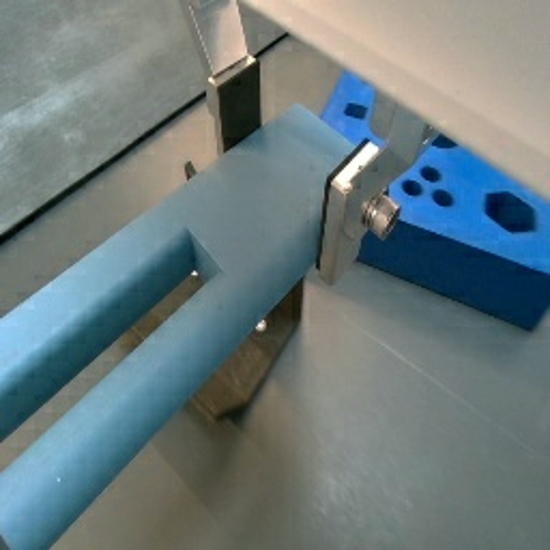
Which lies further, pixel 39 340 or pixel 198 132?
pixel 198 132

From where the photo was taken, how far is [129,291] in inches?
4.42

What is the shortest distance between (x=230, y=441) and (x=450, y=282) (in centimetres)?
21.1

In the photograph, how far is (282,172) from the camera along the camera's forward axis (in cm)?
13.7

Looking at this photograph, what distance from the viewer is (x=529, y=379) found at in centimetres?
26.0

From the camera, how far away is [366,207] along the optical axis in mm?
112

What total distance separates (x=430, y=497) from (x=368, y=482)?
4.1cm

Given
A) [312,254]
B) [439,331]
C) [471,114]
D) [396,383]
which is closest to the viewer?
[471,114]

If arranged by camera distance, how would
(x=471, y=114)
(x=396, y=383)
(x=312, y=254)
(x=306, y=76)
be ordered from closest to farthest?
(x=471, y=114) < (x=312, y=254) < (x=396, y=383) < (x=306, y=76)

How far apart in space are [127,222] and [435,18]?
35.1cm

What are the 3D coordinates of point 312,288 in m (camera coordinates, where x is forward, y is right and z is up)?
(0.310, 0.041, -0.010)

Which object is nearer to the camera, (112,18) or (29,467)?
(29,467)

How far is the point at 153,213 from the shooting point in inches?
5.00

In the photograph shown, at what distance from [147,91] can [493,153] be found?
1.519ft

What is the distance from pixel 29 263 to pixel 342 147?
0.33 m

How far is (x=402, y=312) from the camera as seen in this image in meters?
0.29

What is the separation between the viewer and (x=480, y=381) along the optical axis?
10.26 inches

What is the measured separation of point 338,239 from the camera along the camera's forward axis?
11.7cm

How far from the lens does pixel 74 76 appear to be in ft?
1.31

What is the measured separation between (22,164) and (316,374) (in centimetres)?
35.3

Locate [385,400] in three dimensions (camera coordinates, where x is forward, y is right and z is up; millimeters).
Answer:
(255, 89, -72)

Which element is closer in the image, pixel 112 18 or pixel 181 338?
pixel 181 338

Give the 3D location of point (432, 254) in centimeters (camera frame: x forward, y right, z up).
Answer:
(28.4, 14.0, 1.3)
